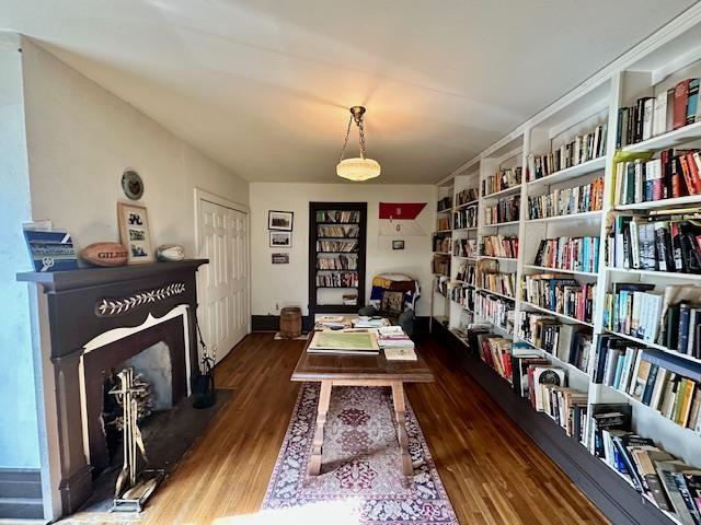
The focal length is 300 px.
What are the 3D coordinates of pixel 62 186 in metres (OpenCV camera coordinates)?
(-1.53, -0.40, 1.57)

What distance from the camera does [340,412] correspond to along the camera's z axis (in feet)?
8.05

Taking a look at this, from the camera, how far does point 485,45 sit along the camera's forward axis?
4.67 ft

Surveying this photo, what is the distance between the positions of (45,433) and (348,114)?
8.30ft

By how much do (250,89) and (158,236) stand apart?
1.41 metres

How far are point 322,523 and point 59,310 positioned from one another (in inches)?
65.5

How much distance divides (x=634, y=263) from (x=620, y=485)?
114 centimetres

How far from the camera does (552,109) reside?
205cm

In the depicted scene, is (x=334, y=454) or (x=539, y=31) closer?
(x=539, y=31)

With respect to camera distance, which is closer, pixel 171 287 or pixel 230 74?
pixel 230 74

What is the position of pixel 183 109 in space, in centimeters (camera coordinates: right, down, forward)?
(-121, -111, 214)

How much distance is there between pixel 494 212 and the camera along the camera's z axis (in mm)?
2908

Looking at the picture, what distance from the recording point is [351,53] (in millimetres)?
1485

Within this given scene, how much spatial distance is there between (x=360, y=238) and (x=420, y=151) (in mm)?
1886

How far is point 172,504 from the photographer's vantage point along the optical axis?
1585 mm

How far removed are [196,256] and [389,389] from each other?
2326 millimetres

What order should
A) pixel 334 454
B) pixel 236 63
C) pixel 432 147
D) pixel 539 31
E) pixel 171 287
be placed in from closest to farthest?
pixel 539 31 < pixel 236 63 < pixel 334 454 < pixel 171 287 < pixel 432 147

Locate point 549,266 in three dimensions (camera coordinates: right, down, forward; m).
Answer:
(1.46, 0.03, 2.17)

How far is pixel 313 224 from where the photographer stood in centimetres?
462

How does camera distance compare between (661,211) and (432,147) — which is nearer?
(661,211)

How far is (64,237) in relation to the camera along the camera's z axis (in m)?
1.50

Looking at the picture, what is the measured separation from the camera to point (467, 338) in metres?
3.35

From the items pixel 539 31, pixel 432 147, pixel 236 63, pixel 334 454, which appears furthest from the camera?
pixel 432 147
